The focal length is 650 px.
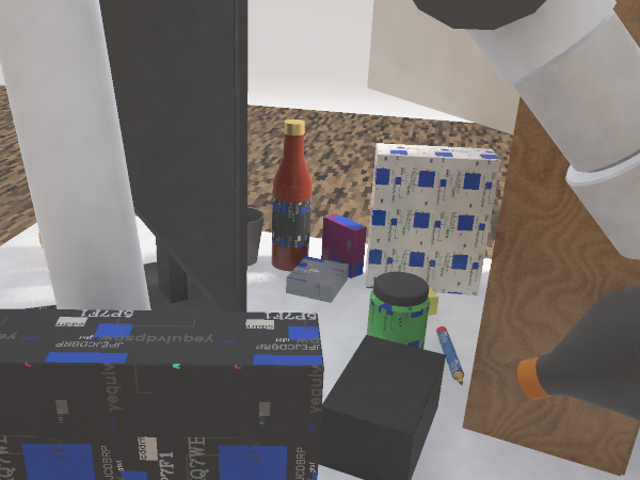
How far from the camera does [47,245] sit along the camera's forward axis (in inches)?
17.07

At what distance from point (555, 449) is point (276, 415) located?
0.452 m

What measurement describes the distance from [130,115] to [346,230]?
0.355m

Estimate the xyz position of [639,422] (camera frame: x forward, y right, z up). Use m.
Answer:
(0.629, 0.300, -0.172)

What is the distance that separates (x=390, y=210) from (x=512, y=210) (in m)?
0.340

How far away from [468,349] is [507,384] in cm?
18.1

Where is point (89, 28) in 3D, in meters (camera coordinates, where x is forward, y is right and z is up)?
(0.391, -0.141, 0.129)

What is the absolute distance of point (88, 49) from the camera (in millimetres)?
392

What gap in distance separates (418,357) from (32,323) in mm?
452

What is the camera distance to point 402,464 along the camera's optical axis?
0.601m

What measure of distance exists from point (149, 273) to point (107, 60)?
0.591 meters

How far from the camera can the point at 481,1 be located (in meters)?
0.317

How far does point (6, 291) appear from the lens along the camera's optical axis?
3.008 ft

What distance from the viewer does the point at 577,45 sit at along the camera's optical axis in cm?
33.3

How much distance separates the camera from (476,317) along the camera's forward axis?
922 millimetres

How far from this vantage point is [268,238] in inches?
44.67

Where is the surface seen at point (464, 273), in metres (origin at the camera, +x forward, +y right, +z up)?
(0.967, 0.211, -0.049)

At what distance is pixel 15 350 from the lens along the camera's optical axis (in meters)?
0.309
